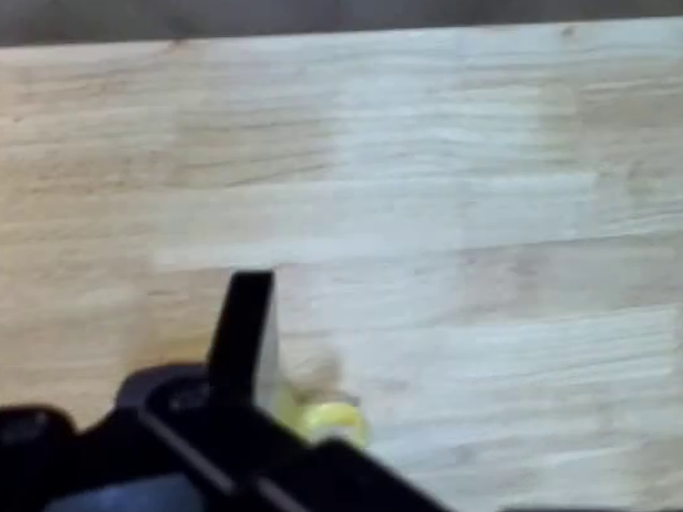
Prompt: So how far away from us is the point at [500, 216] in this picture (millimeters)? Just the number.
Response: 591

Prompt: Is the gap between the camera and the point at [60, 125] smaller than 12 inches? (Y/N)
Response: N

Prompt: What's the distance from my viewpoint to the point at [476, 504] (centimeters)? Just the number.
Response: 65.3

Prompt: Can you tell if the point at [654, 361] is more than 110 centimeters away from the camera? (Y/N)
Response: N

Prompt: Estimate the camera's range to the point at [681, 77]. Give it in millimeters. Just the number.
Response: 581

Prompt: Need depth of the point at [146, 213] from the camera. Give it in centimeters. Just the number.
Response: 55.7

